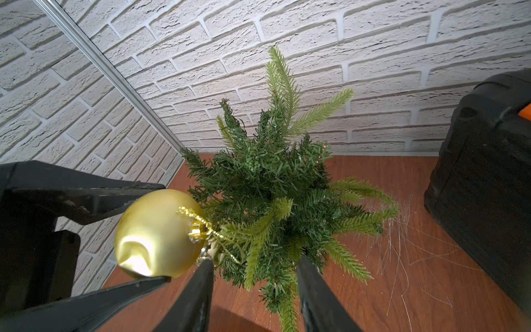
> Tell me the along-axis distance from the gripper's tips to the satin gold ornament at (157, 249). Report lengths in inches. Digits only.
0.5
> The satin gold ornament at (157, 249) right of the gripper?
no
